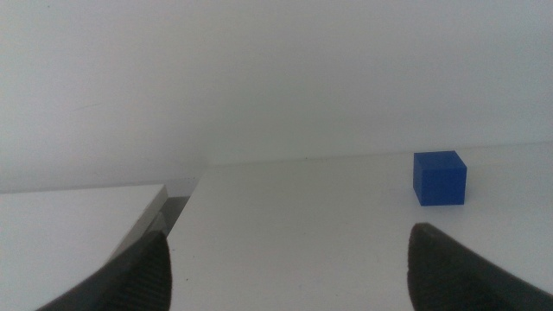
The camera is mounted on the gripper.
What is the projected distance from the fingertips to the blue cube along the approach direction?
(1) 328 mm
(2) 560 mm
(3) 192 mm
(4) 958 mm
1
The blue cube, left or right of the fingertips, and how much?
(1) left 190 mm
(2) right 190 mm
2
